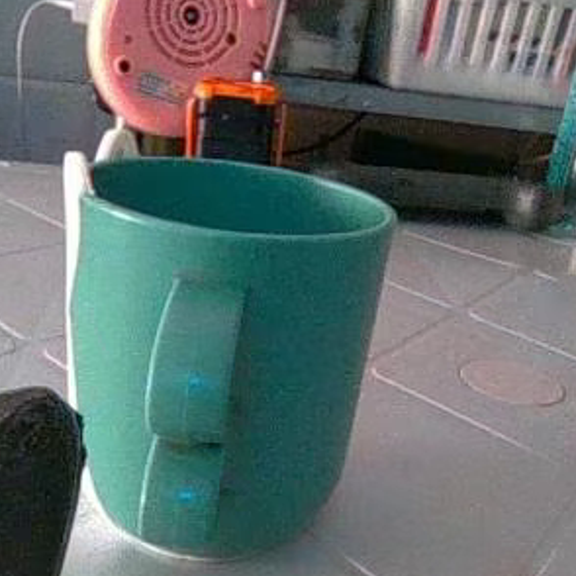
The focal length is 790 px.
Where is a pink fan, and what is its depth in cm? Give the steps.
Pixel: (179, 16)
Edges: (89, 42), (265, 42)
Size in the image = 265 - 89 = 176 px
Actual size ~ 13.1 cm
Depth = focal length * actual size / size in the image = 790 * 13.1 / 176 = 58.8 cm
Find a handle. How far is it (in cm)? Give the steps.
Pixel: (196, 337)
Edges: (170, 544), (202, 282)
Size in the image = sqrt((202 - 170)**2 + (544 - 282)**2) = 264 px
Actual size ~ 5.7 cm
Depth = focal length * actual size / size in the image = 790 * 5.7 / 264 = 17.1 cm
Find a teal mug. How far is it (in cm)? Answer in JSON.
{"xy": [228, 279], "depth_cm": 16.6}
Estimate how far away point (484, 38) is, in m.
0.64
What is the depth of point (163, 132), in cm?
60.4
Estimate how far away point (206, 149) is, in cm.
54.7
